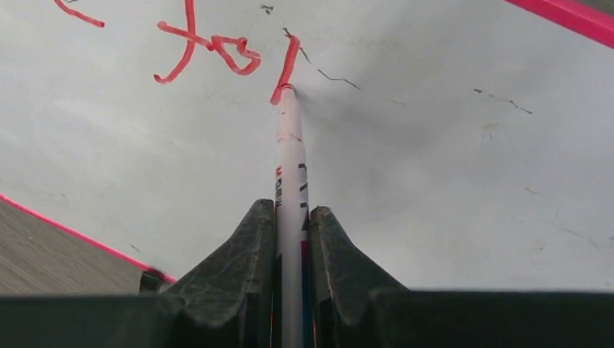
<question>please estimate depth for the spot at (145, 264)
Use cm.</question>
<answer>34.8 centimetres.</answer>
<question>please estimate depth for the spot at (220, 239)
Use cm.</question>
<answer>28.5 centimetres.</answer>
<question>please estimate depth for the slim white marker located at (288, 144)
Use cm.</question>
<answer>14.9 centimetres.</answer>
